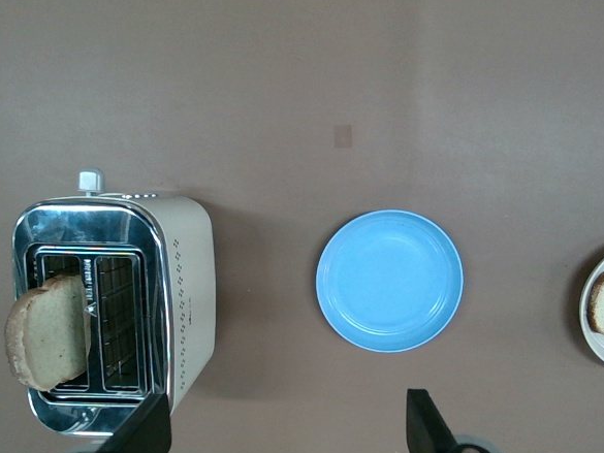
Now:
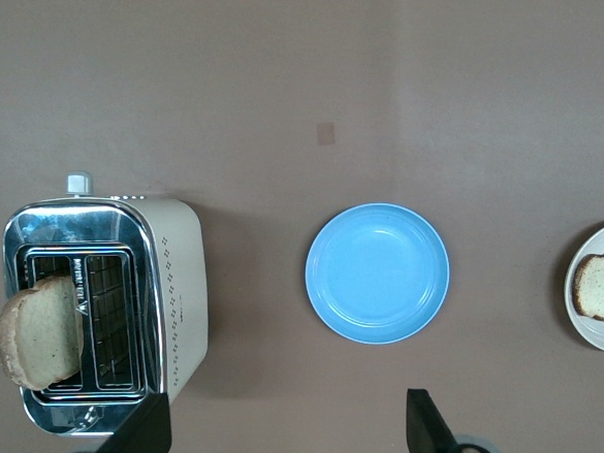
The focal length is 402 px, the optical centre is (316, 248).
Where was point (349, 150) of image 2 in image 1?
[366, 153]
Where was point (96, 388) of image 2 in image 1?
[102, 389]
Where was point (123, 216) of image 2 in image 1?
[134, 217]
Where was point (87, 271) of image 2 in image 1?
[96, 272]
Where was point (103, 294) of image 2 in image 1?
[112, 295]
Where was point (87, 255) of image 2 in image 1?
[97, 256]
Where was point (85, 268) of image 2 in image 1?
[95, 269]
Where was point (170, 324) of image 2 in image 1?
[179, 327]
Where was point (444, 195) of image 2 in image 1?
[461, 204]
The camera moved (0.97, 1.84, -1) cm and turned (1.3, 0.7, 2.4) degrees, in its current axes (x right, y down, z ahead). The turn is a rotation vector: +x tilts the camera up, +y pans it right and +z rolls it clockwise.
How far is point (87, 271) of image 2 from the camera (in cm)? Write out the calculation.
In image 1: (96, 272)
Lens distortion: small
With the camera's turn undone = (96, 272) rotated by (-1.3, -0.7, -2.4) degrees = (91, 291)
Parallax in y = 291 − 271 = 20 px
Pixels from centre = 291 − 248 = 43 px
Depth = (focal length × move down − pixels from centre × move ahead) ÷ parallax = (402 × 1.84 − 43 × (-1)) ÷ 20 = (739.68 − (-43)) ÷ 20 = 782.68 ÷ 20 = 39.1 cm
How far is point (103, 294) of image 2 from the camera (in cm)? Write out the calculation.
In image 1: (112, 295)
Lens distortion: small
With the camera's turn undone = (112, 295) rotated by (-1.3, -0.7, -2.4) degrees = (107, 313)
Parallax in y = 313 − 294 = 19 px
Pixels from centre = 313 − 248 = 65 px
Depth = (focal length × move down − pixels from centre × move ahead) ÷ parallax = (402 × 1.84 − 65 × (-1)) ÷ 19 = (739.68 − (-65)) ÷ 19 = 804.68 ÷ 19 = 42.4 cm
